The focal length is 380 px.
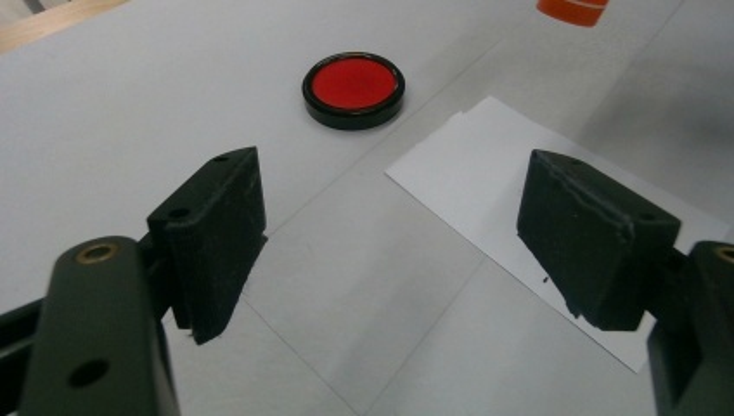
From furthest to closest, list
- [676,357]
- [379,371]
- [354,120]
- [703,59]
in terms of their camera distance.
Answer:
[703,59], [354,120], [379,371], [676,357]

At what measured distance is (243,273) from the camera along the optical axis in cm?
9.2

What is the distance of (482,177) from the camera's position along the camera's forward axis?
0.220 m

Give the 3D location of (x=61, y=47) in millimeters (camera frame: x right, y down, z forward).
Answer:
(-250, -132, 306)

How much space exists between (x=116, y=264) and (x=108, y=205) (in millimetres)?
177

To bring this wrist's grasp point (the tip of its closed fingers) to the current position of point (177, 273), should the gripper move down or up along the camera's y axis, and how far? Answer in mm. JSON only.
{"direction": "down", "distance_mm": 17}

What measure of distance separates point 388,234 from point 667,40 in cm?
29.4

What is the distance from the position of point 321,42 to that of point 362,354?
0.808 ft

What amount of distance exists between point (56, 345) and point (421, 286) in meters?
0.149

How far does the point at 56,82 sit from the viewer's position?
0.913ft

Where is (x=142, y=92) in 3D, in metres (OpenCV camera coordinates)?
(-0.162, -0.084, 0.270)

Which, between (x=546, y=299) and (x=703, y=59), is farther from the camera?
(x=703, y=59)

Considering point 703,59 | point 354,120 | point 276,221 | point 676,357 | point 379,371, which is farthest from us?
point 703,59

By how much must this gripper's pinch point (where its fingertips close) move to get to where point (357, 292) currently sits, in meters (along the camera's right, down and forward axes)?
(-0.009, 0.045, 0.072)

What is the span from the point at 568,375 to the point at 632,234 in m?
0.119

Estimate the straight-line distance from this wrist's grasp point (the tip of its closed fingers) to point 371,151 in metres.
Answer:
0.129

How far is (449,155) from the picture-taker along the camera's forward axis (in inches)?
9.07

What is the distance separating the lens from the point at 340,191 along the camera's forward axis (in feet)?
0.706

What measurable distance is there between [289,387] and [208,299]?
9.7 centimetres

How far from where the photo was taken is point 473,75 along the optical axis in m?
0.277

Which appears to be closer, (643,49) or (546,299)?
(546,299)

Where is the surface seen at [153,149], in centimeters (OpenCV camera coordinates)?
(-13.5, -3.7, 23.6)

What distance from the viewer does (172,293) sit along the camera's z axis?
76mm

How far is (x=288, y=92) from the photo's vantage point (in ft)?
0.876

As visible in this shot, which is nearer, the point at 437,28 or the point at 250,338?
the point at 250,338

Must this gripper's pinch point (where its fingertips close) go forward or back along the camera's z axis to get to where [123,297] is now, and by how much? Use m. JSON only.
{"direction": "back", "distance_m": 0.048}

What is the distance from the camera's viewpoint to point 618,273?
69 mm
